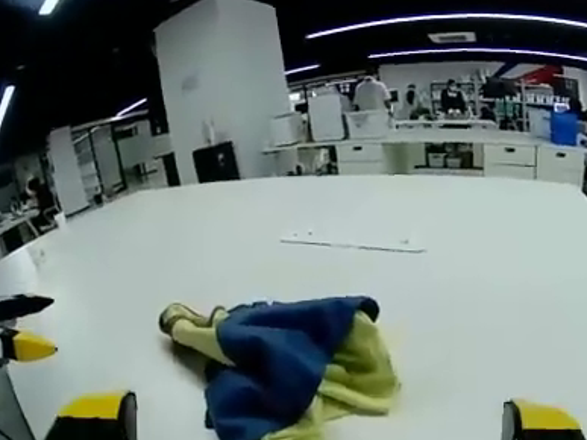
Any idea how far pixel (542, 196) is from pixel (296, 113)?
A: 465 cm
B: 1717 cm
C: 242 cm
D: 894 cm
C: 242 cm
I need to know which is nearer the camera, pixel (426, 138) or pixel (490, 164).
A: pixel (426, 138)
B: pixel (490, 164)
B: pixel (490, 164)
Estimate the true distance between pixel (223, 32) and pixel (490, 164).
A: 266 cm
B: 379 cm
A: 266 cm
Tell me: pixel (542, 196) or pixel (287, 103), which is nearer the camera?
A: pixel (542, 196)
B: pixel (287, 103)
A: pixel (542, 196)
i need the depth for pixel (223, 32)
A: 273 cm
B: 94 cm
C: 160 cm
A: 273 cm
